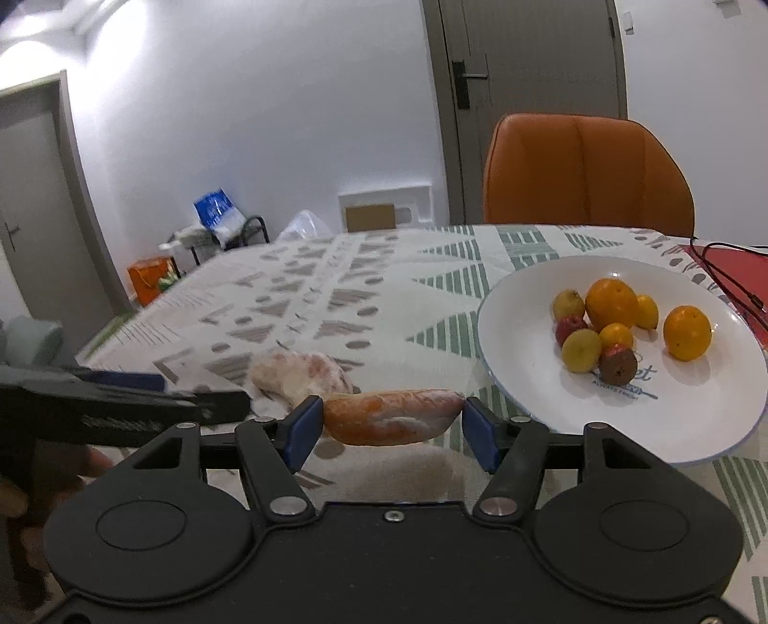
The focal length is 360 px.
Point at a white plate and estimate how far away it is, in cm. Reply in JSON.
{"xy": [686, 410], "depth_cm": 15.7}
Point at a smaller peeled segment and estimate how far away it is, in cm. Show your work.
Pixel: (393, 416)
Opposite edges: (393, 390), (395, 445)
Span in pixels = √((395 − 393)² + (445 − 390)²) = 55 px
Physical span ≈ 2.2 cm
Distance from the camera = focal length × physical span ÷ span in pixels = 360 × 2.2 ÷ 55 = 14.4 cm
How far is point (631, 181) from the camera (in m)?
0.58
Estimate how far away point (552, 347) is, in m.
0.23
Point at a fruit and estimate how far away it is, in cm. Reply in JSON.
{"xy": [686, 326], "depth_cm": 18.1}
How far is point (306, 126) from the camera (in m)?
1.52
